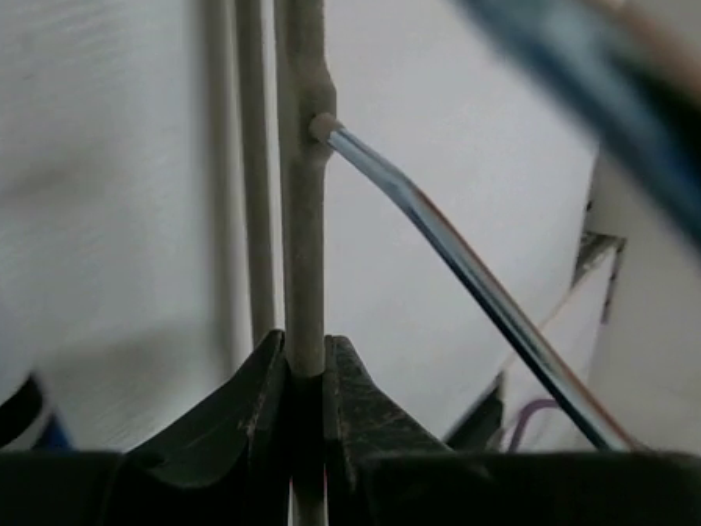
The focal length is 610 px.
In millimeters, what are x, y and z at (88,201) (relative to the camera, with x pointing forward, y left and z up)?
(139, 60, 14)

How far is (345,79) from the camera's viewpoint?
194 mm

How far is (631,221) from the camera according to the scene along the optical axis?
52.8 cm

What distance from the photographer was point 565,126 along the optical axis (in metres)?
0.359

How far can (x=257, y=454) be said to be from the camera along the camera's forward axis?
0.076 metres

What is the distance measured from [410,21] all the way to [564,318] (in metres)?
0.327

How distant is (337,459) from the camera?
0.250 feet

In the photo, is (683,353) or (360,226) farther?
(683,353)

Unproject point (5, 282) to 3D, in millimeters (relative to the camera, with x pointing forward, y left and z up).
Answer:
(129, 75, -4)

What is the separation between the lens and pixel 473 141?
0.276m

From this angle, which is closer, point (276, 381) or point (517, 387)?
point (276, 381)

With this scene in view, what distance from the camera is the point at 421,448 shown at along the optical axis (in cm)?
7.8

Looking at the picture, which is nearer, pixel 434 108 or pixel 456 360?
pixel 434 108

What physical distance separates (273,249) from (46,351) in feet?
0.237

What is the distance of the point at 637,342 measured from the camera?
581 mm

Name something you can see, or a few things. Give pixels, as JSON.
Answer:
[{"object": "wire", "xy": [302, 176]}]
